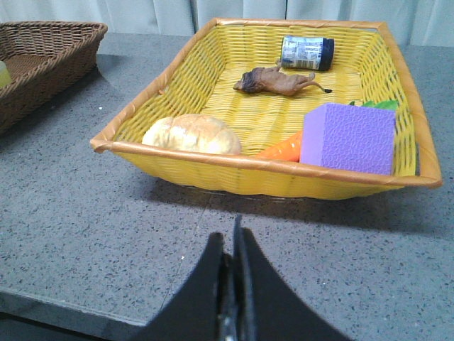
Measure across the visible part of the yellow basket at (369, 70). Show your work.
Actual size ≈ 29.7 cm
Opposite edges: (127, 105), (424, 112)
Size in the image = √((424 − 127)² + (112 − 105)²) = 297 px
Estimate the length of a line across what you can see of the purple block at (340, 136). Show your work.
Actual size ≈ 7.8 cm
Opposite edges: (303, 132), (393, 142)
Size in the image = √((393 − 303)² + (142 − 132)²) = 91 px
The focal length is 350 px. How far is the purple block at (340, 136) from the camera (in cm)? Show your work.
Depth = focal length × actual size ÷ size in the image = 350 × 7.8 ÷ 91 = 30.0 cm
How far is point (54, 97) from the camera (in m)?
0.55
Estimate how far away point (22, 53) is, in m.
0.68
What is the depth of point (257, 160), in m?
0.28
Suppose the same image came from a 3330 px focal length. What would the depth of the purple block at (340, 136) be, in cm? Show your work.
Depth = focal length × actual size ÷ size in the image = 3330 × 7.8 ÷ 91 = 285.4 cm
